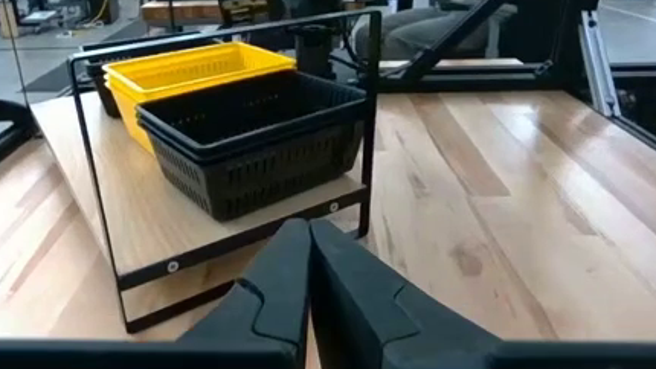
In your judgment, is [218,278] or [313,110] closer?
[218,278]

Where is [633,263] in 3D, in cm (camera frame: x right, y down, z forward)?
(22.0, 5.6, 38.8)

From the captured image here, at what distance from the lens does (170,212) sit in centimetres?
35.1

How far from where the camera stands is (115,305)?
0.328 m

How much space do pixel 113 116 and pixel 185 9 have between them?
121.7cm

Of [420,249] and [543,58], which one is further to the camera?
[543,58]

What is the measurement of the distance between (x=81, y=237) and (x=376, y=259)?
37.9cm

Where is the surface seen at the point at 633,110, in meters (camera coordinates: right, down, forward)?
(0.430, -0.106, 0.746)

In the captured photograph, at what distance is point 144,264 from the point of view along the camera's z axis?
0.974 ft

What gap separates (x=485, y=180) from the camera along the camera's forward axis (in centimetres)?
49.6

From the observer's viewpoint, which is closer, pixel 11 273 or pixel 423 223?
pixel 11 273

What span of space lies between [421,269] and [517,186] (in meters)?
0.166

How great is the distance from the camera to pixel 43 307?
12.73 inches

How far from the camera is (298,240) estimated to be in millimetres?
93

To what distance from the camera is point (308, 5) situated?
0.553 meters

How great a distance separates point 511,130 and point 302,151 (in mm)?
344

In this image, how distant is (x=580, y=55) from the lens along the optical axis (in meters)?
0.707

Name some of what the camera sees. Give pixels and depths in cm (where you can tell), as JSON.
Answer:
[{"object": "black basket", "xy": [260, 139], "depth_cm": 31.9}, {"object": "yellow basket", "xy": [199, 69]}, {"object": "shelf", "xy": [238, 223], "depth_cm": 34.1}]
